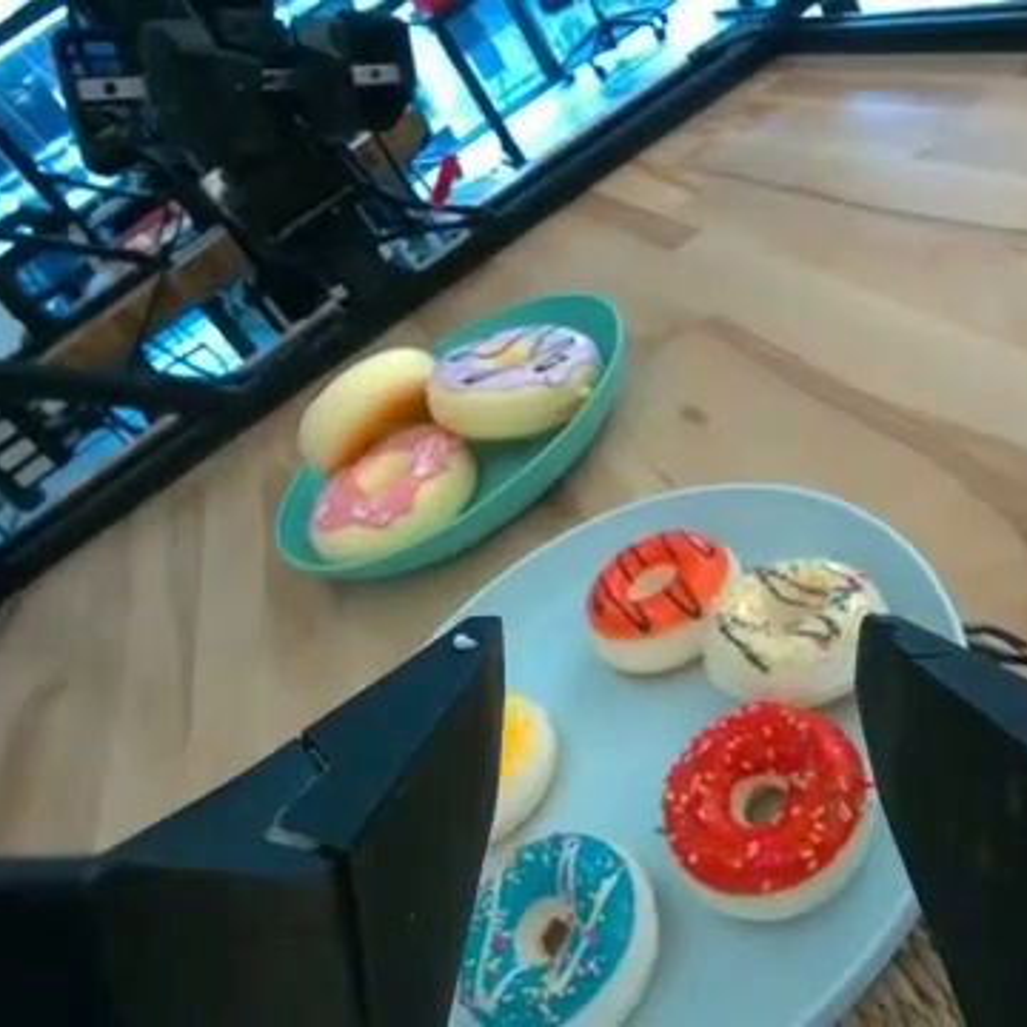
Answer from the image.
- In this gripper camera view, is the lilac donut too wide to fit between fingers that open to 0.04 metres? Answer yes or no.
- yes
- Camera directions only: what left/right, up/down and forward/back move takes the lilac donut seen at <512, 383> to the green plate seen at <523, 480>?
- right: 0.008 metres, down: 0.044 metres and back: 0.032 metres
